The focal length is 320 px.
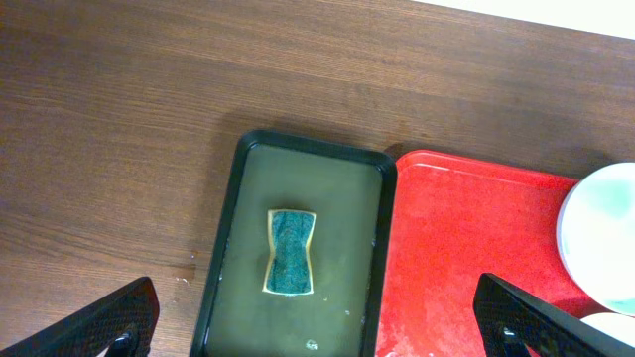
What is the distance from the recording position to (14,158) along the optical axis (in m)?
0.38

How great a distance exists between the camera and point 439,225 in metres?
0.41

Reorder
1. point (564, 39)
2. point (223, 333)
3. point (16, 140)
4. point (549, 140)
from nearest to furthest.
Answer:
point (223, 333) → point (16, 140) → point (549, 140) → point (564, 39)

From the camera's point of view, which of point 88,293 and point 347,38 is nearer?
point 88,293

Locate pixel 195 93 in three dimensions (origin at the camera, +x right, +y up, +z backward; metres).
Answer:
(-0.160, 0.111, -0.417)

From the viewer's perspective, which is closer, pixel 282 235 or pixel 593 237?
pixel 282 235

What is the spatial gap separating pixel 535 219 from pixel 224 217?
39.4 centimetres

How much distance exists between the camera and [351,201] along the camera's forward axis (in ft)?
1.31

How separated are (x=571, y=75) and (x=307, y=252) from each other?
47.0 centimetres

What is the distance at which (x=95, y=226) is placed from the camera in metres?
0.37

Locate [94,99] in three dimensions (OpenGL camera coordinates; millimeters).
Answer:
(-284, 101, -405)

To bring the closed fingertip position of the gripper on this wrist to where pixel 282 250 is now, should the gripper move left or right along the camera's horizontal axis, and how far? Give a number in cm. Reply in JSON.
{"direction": "left", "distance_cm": 3.9}

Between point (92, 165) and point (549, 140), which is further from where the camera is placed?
point (549, 140)

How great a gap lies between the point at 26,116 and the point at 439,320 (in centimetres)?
56.1

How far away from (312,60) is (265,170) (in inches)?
6.58

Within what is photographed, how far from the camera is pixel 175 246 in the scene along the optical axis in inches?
14.84

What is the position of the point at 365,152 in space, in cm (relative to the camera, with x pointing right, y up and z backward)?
(5.6, 3.2, -38.4)

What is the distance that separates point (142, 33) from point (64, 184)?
0.22 m

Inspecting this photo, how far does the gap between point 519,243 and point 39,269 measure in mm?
575

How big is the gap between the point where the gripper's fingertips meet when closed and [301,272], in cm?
26.5

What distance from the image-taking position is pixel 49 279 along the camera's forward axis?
35.8 centimetres

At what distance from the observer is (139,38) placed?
42.7 centimetres

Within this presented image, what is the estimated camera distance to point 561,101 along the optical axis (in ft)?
1.52

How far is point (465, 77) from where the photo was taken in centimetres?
45.8

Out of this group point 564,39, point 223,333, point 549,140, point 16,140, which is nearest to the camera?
point 223,333

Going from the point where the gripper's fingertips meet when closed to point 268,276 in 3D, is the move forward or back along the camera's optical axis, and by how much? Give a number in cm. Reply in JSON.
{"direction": "forward", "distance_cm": 25.6}

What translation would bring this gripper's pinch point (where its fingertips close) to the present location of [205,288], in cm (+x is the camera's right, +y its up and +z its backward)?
(-11.7, -8.0, -24.1)
